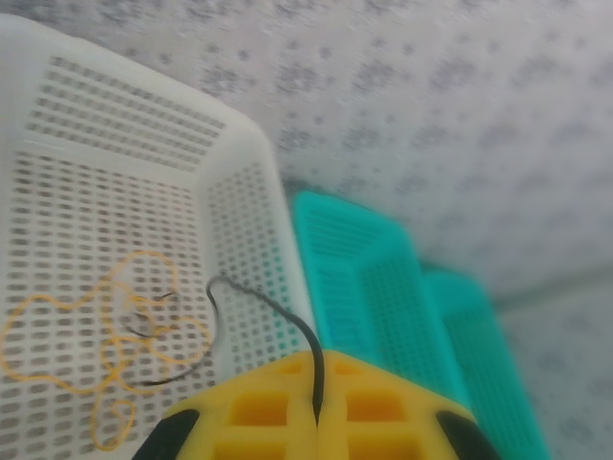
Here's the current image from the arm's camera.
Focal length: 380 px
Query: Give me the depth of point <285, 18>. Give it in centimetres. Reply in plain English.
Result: About 37.1 cm from the camera.
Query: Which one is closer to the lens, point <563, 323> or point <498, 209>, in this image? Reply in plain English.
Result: Closer: point <498, 209>
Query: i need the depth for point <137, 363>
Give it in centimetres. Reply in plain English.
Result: Maybe 32.4 cm.
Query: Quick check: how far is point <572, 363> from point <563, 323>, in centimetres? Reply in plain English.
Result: About 7.6 cm apart.
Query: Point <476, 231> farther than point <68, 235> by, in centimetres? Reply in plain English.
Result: Point <476, 231> is farther by 30.3 cm.
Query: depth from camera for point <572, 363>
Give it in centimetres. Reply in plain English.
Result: 68.4 cm or so.
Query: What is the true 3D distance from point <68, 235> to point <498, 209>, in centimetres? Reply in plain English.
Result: Just about 57.1 cm.
